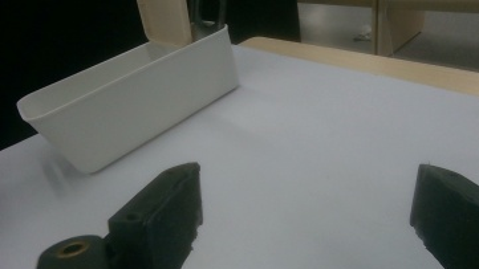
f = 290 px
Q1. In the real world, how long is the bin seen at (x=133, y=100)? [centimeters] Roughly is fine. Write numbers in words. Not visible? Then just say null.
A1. Twenty-six centimetres.

